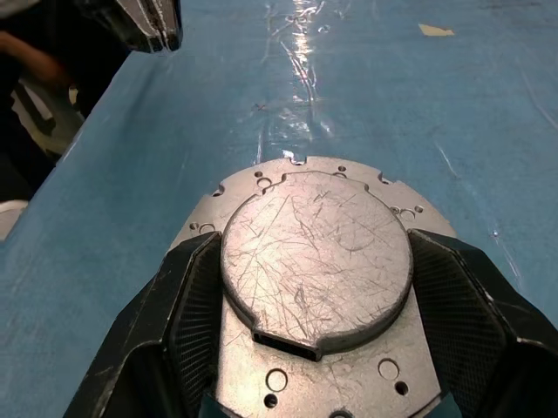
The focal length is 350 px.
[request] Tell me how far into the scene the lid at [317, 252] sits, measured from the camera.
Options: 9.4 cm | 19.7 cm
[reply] 9.4 cm
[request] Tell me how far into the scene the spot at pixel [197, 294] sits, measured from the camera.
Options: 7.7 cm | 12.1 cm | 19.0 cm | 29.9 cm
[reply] 7.7 cm
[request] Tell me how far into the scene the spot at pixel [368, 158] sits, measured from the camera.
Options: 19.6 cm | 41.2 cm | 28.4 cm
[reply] 19.6 cm
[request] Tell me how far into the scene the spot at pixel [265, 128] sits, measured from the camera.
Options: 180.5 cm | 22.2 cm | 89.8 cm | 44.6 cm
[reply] 22.2 cm
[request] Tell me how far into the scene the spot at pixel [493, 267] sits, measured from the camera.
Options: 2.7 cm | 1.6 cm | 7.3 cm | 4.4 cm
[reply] 7.3 cm
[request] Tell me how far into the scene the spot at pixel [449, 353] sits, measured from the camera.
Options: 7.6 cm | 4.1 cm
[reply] 7.6 cm
